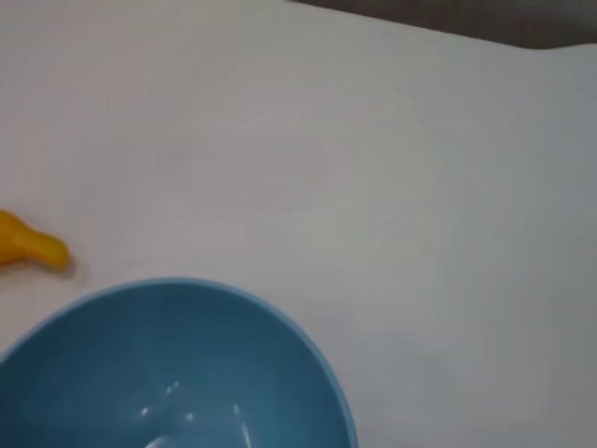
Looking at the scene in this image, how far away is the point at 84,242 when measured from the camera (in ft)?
1.150

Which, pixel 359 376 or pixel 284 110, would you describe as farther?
pixel 284 110

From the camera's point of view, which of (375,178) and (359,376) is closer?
(359,376)

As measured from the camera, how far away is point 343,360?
299 millimetres

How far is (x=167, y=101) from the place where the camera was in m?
0.426

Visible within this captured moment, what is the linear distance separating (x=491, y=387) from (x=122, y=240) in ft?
0.748

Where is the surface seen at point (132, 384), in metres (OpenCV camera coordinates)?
(-0.081, 0.074, 0.267)

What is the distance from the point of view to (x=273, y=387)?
0.264 m

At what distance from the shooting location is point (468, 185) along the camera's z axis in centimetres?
37.0

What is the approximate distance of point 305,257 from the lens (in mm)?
339

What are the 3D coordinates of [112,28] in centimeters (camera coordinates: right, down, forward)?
(-16.3, -16.7, 48.2)

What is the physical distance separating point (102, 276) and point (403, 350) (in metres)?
0.179

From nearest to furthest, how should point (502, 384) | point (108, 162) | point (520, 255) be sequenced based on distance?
point (502, 384) → point (520, 255) → point (108, 162)

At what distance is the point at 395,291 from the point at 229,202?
0.122 meters

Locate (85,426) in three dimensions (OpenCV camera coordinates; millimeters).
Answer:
(-99, 90, 257)

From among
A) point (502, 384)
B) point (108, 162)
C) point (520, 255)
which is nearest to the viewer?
point (502, 384)

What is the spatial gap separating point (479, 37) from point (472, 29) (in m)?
0.011

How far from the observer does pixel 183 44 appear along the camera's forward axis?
467mm

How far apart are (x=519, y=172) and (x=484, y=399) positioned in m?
0.160

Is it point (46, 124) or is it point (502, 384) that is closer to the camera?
point (502, 384)

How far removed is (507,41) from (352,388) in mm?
354

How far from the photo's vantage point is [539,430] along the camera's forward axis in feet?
0.902

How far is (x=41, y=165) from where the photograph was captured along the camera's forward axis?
0.390 m
